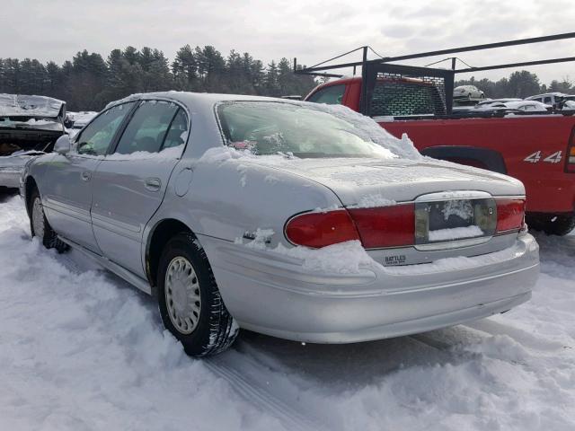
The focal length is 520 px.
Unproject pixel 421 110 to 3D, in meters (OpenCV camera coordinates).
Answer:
(1.79, -1.40, 6.92)

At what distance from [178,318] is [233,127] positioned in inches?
46.1

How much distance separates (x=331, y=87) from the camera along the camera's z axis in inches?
274

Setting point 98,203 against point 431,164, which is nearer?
point 431,164

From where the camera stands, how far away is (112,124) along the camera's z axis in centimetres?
418

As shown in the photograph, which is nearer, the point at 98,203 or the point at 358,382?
the point at 358,382

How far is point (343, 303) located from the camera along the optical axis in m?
2.23

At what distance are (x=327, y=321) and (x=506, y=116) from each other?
358 cm

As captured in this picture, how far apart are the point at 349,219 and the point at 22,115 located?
8.25 metres

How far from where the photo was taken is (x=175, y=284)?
302cm

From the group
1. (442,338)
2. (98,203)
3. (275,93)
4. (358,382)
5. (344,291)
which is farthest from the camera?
(275,93)

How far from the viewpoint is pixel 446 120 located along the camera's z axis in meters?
5.14

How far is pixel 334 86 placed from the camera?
22.7ft

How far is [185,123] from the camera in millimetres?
3225

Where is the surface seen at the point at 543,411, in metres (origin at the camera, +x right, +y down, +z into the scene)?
(1.16, 0.89, 2.35)

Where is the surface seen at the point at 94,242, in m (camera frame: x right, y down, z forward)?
(-1.48, 0.21, 3.97)

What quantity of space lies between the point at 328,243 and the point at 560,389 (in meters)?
1.41

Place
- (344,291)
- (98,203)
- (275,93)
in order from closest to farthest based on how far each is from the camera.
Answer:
(344,291) < (98,203) < (275,93)

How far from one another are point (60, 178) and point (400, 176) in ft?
10.6

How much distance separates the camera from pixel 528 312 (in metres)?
3.64

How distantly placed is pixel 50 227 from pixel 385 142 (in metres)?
3.33

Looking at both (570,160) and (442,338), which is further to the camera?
(570,160)

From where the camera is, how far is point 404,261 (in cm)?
240
